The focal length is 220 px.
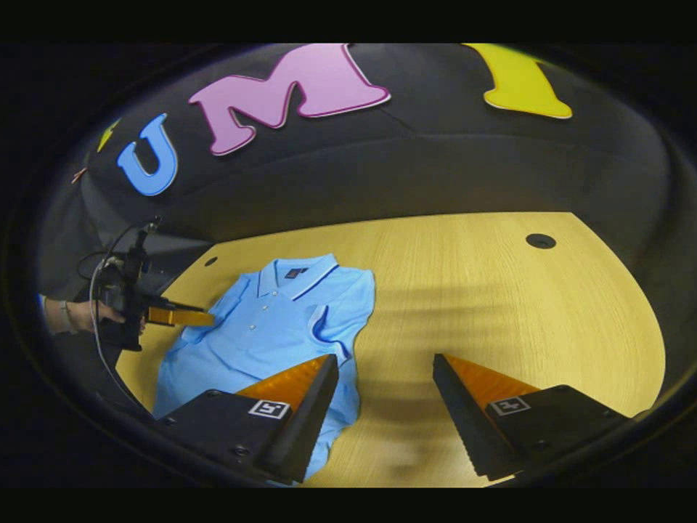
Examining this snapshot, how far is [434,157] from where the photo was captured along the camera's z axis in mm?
343

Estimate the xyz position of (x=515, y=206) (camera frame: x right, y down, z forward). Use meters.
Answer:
(0.380, -0.160, 0.386)

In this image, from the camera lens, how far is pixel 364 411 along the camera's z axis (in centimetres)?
16.8

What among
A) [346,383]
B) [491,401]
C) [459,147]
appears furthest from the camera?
[459,147]

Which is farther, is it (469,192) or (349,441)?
(469,192)

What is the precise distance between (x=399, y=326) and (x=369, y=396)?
0.10 meters

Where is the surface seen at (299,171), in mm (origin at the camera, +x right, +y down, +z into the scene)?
(-111, -217, 422)

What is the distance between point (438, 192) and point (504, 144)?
20.1 cm

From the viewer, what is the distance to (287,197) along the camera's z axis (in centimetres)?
49.6

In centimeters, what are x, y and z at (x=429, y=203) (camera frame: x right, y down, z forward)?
(17.2, -15.0, 44.6)

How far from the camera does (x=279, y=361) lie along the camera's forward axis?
0.815ft

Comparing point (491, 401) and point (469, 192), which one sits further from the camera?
point (469, 192)

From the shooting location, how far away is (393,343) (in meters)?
0.23

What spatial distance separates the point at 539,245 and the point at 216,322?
635 millimetres

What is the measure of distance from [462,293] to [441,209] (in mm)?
269

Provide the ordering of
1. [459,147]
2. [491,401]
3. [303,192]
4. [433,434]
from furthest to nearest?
[303,192] → [459,147] → [433,434] → [491,401]

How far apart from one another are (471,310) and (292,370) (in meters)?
0.22

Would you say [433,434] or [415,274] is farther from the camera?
[415,274]

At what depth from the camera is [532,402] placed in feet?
0.14

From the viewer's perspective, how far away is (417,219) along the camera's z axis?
1.515 feet

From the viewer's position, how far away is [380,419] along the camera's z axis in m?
0.16

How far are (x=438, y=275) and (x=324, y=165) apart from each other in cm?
32.1

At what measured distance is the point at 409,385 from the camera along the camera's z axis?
0.18 m
